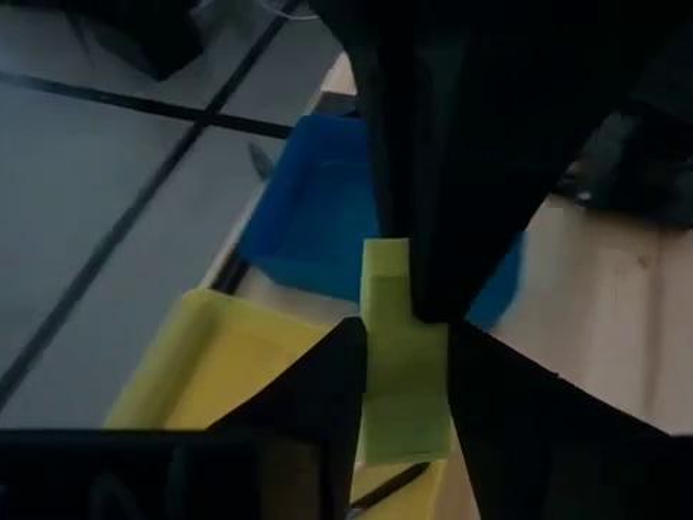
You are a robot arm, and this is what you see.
Please tell me whether the spot at pixel 172,477 or the eraser at pixel 403,382 is farther from the camera.
the eraser at pixel 403,382
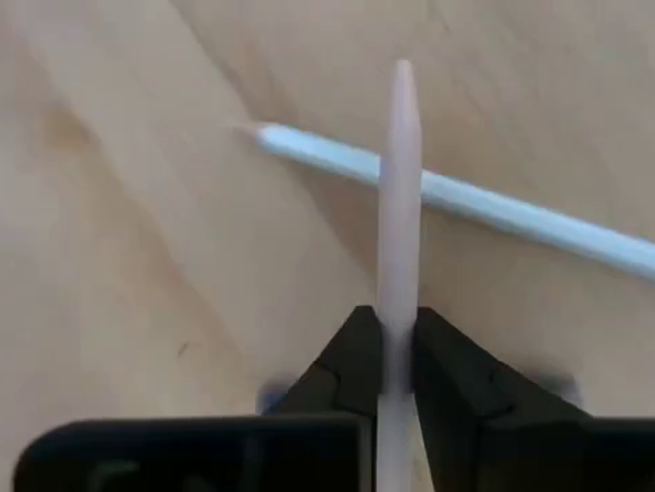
Please tell me whether the spot at pixel 216,340 or the thin pale pointed stick at pixel 400,205 is farther from the camera.
the spot at pixel 216,340
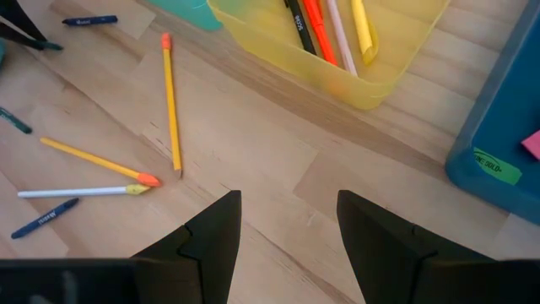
Please tell me whether the spot at pixel 347,14 or the spot at pixel 429,168 is farther from the camera.
the spot at pixel 347,14
